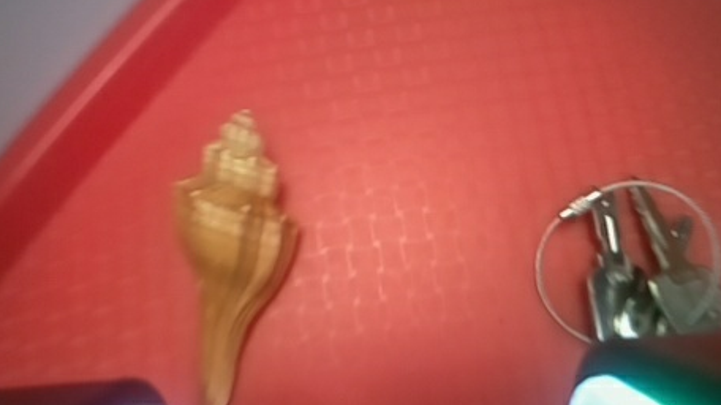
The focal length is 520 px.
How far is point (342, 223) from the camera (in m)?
0.16
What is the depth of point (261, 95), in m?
0.17
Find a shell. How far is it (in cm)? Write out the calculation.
Position in the image: (237, 238)
Opposite edges: (194, 270), (293, 255)
Apparent span = sqrt((293 - 194)**2 + (270 - 255)**2) = 100 px
Physical span ~ 2.7 cm
Distance from the camera = focal length * physical span / apparent span = 520 * 2.7 / 100 = 14.0 cm
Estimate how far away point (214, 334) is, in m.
0.15
